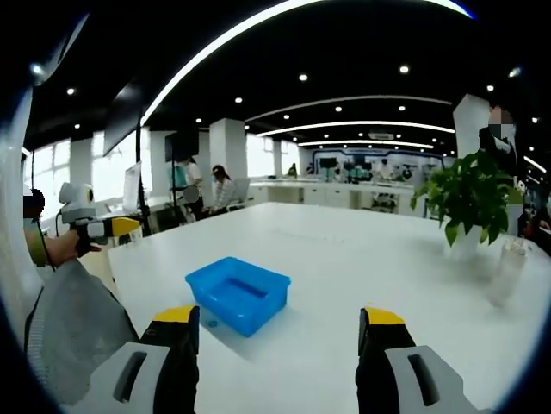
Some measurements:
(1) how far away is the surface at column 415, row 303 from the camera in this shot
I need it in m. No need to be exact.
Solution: I'd estimate 0.25 meters.
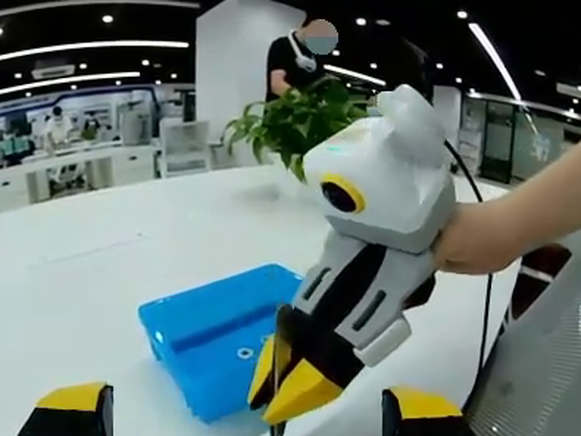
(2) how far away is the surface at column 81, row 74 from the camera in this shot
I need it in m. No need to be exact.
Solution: I'd estimate 3.90 meters.
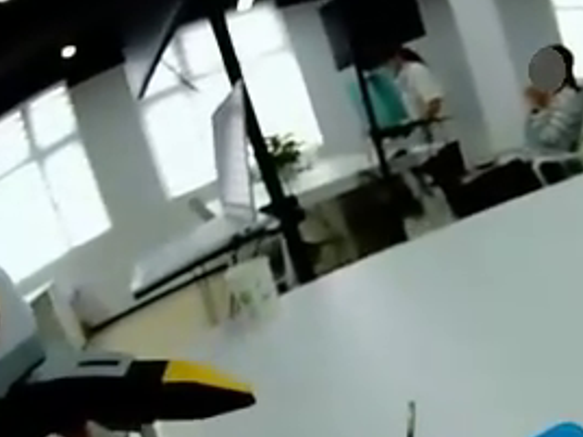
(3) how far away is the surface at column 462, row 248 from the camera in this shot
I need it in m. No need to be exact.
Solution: I'd estimate 0.67 meters.
